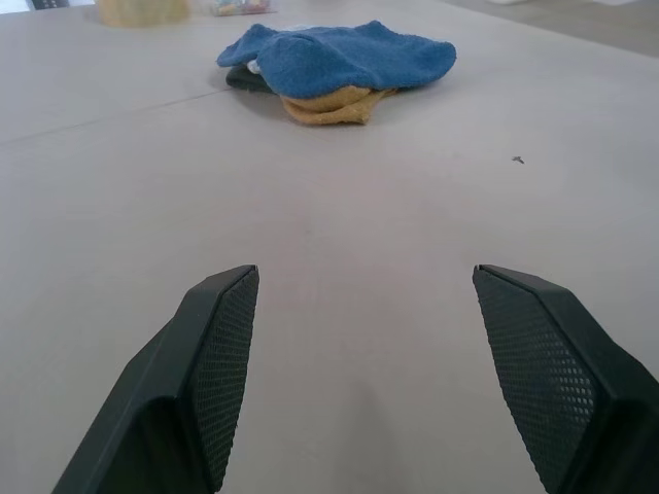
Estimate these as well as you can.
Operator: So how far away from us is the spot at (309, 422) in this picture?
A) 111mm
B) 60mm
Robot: A)
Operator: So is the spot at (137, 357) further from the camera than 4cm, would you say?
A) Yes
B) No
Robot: A)
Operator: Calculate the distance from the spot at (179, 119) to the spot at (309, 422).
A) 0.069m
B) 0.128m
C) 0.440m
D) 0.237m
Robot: D)
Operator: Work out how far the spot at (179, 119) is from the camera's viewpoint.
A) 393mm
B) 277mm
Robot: B)
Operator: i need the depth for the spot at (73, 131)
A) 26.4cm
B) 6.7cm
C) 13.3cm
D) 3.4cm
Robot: A)
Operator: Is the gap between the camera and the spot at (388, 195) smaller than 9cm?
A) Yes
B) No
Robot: B)
